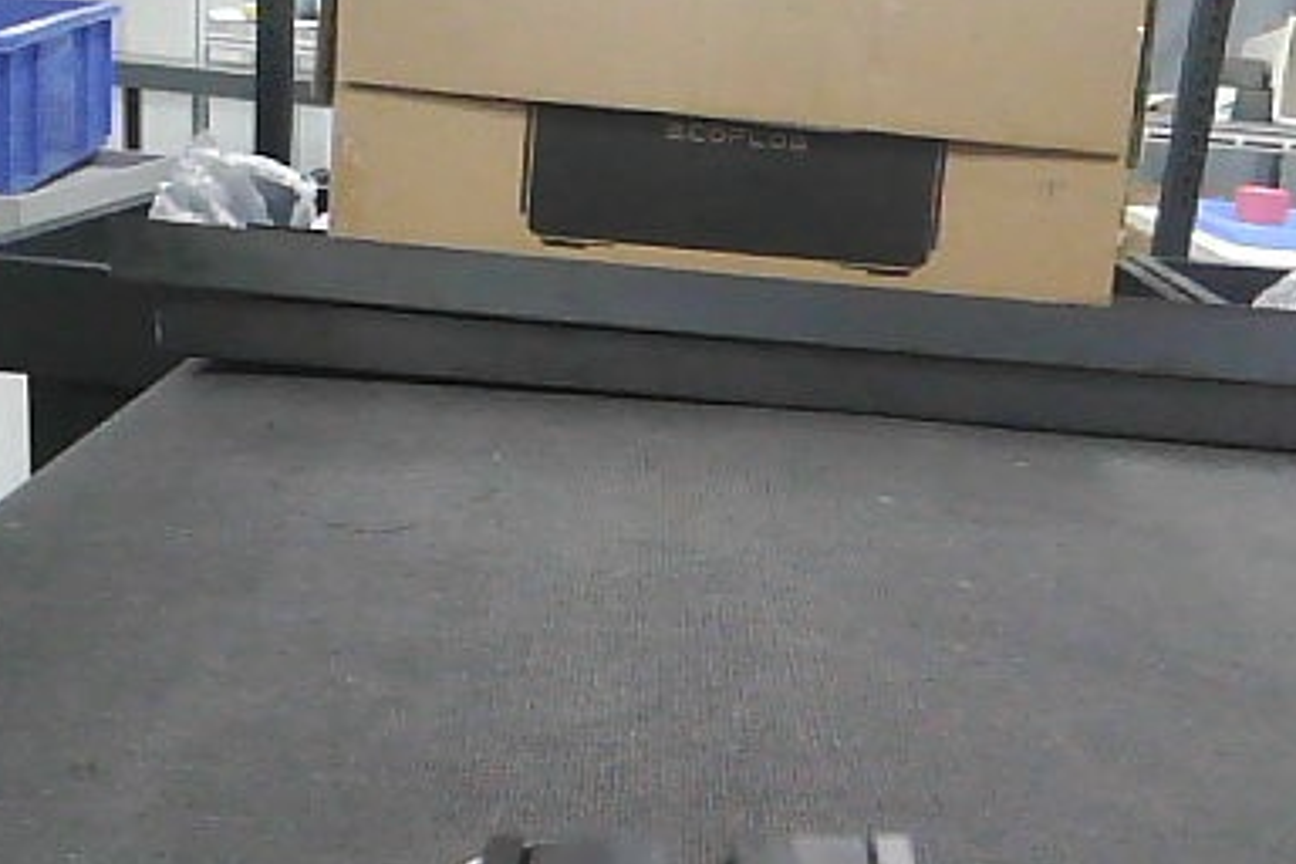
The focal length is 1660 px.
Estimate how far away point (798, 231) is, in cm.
94.8
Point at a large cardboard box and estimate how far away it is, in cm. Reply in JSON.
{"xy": [700, 75], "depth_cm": 92.5}
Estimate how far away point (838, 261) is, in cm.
95.3
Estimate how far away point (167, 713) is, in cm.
52.3
